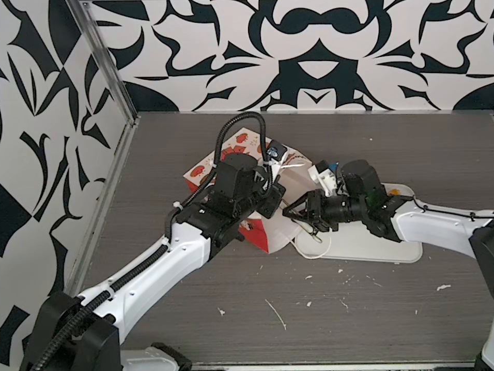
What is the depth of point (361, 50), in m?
1.115
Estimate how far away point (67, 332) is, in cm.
39.7
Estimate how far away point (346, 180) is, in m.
0.747
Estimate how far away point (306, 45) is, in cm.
109.5
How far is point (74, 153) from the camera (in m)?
0.994
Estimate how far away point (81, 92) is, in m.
1.028
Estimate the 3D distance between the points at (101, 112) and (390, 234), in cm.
87.1
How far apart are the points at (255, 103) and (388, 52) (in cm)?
43.8
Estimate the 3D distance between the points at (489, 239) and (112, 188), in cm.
97.1
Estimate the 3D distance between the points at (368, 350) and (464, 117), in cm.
77.8
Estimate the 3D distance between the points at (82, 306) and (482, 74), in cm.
114.6
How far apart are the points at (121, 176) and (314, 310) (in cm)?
66.3
